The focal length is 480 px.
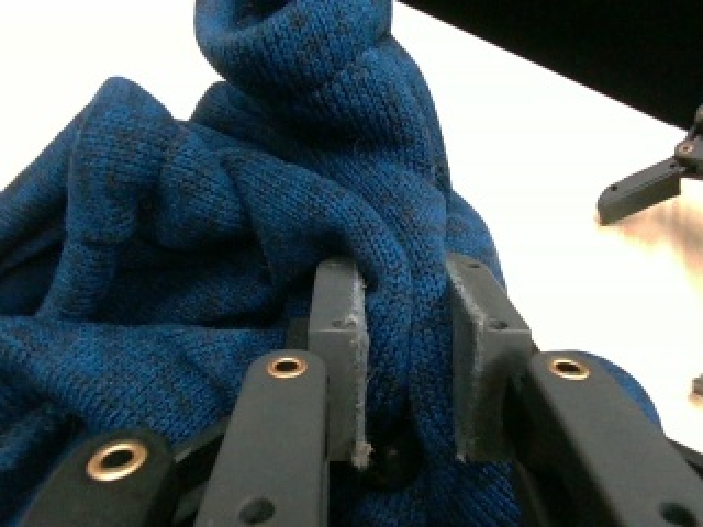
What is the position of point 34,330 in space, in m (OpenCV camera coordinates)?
(-0.061, 0.013, 0.092)

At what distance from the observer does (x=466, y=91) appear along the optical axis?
304mm

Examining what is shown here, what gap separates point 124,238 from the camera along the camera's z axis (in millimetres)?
103

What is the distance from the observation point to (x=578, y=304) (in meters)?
0.225

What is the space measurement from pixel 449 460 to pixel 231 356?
0.048 m

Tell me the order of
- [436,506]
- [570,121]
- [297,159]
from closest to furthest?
[436,506] < [297,159] < [570,121]

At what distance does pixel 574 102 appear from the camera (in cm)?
32.4

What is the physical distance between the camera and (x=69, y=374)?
86 millimetres

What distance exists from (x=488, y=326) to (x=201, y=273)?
0.248ft

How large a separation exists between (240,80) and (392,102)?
31 mm

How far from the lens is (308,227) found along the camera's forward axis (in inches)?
3.93

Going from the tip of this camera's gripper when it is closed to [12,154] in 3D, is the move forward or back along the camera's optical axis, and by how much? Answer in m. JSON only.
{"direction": "forward", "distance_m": 0.093}

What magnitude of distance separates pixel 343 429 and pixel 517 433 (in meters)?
0.028

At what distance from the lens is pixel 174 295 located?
0.401 feet

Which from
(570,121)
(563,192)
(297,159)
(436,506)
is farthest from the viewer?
(570,121)

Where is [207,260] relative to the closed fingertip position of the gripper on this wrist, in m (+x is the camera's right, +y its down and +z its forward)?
(-0.047, -0.008, 0.008)

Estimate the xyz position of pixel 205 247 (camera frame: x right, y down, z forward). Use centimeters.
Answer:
(-3.5, -0.4, 11.4)

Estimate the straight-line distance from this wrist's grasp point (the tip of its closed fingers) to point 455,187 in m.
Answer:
0.154

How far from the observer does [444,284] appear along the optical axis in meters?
0.098

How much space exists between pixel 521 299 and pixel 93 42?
0.260 meters

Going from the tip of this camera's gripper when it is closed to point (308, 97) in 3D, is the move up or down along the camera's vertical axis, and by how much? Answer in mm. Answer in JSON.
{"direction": "up", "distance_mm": 41}

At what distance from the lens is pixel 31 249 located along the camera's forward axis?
119 millimetres

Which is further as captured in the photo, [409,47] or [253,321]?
[409,47]

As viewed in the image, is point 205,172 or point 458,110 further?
point 458,110

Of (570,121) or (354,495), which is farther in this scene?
(570,121)

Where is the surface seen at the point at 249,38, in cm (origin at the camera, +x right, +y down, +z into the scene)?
(-1.9, -4.3, 9.0)

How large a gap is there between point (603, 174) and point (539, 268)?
9.8cm
